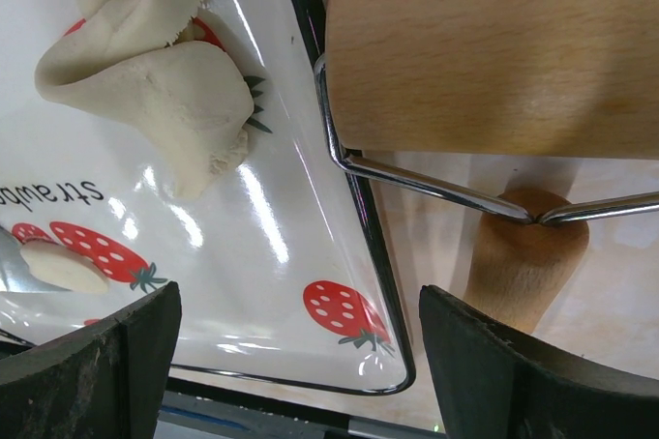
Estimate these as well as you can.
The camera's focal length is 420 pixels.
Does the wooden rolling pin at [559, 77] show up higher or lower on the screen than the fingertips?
Higher
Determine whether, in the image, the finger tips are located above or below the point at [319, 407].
Above
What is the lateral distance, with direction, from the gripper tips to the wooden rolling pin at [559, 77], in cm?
4.2 centimeters to the right
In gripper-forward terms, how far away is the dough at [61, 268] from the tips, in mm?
Approximately 60 millimeters
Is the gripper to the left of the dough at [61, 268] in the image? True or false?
False
